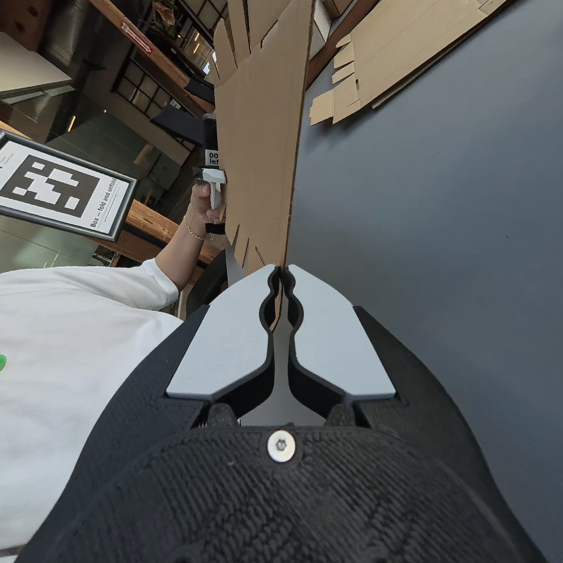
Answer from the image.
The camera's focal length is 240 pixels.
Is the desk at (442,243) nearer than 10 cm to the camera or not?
No
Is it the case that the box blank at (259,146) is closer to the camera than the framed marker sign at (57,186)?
Yes
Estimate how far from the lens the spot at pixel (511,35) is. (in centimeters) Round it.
23 cm
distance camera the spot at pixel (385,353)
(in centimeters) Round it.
8 cm
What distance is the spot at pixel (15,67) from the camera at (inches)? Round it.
125 in
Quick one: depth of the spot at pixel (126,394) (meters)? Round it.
0.06 m
